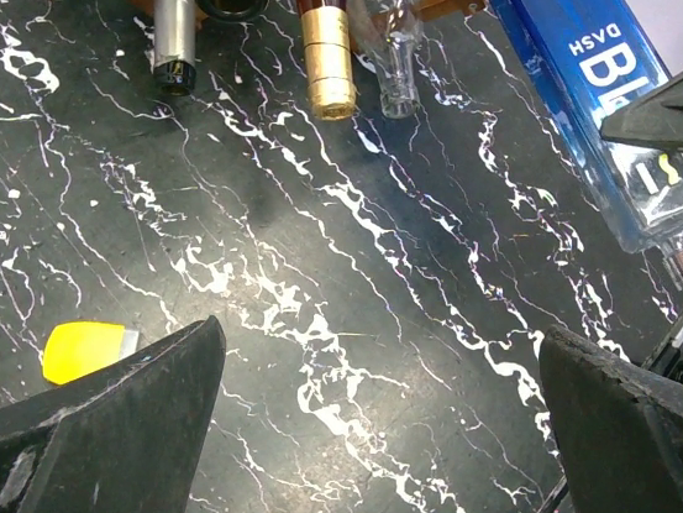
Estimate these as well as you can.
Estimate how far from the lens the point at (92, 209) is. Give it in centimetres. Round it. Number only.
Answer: 39
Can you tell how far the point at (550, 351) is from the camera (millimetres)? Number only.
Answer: 135
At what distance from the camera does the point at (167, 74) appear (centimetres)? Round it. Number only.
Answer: 38
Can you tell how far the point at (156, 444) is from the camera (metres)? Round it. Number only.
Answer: 0.11
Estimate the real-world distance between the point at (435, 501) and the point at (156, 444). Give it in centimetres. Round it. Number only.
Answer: 36
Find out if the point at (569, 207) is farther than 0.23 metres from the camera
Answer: Yes.
